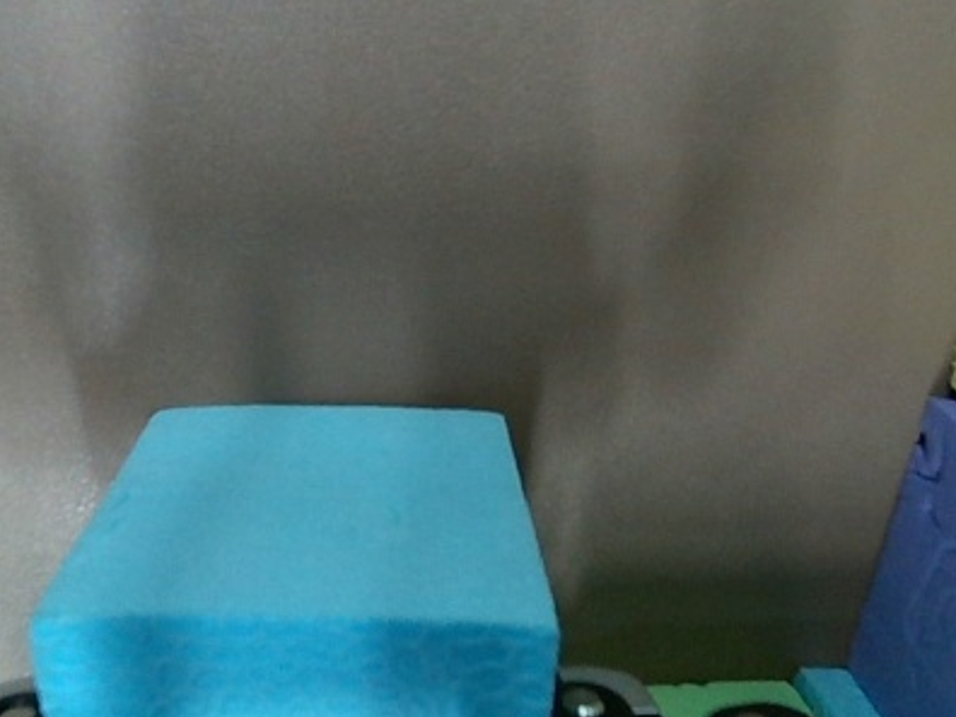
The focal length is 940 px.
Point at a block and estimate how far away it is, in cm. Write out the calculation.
Position in the image: (298, 628)
Edge pixels: (32, 628), (556, 623)
Size in the image = √((556 − 32)² + (628 − 623)²) = 524 px
True size ≈ 5.7 cm
Distance = focal length × true size / size in the image = 940 × 5.7 / 524 = 10.2 cm
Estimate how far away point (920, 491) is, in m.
0.174
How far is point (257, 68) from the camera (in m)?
0.143
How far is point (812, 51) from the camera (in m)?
0.152
